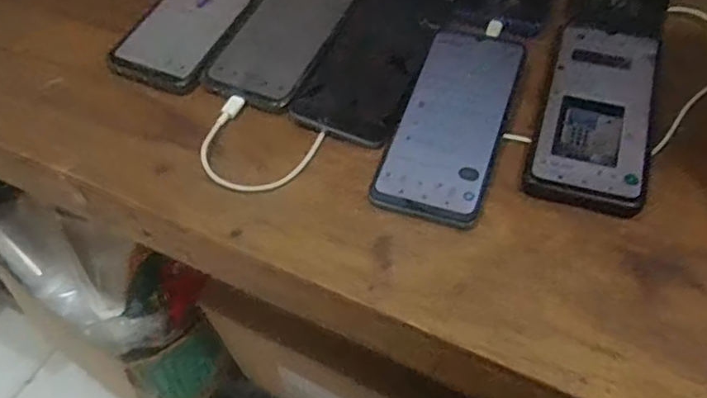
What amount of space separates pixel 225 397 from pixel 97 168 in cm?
56.7

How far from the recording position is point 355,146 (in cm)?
44.9

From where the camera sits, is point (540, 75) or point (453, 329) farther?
point (540, 75)

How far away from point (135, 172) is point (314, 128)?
0.133 m

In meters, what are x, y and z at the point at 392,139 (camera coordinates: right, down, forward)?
(0.028, -0.042, 0.445)

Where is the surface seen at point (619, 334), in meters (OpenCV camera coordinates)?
(0.156, 0.080, 0.357)

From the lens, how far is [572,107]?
44.6 centimetres

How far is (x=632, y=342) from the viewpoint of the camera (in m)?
0.354

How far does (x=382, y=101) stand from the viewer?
0.469m

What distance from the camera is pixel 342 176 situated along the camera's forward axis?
43.7 cm

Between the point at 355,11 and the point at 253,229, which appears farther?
the point at 355,11

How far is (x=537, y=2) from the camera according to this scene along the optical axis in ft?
1.729

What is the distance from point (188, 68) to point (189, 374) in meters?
0.544

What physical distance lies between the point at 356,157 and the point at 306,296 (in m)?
0.104

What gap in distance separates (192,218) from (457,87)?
214mm

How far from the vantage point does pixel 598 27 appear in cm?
50.0

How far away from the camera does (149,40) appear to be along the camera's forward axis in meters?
0.527

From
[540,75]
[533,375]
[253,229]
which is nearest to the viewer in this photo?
[533,375]

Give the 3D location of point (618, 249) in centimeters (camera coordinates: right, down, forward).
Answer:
(16.5, 3.2, 38.2)

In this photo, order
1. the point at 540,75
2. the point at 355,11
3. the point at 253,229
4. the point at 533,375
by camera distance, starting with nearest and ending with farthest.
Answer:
the point at 533,375, the point at 253,229, the point at 540,75, the point at 355,11

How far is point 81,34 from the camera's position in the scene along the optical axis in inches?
21.25

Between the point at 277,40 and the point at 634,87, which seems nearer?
the point at 634,87

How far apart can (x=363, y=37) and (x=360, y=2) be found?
0.043 meters
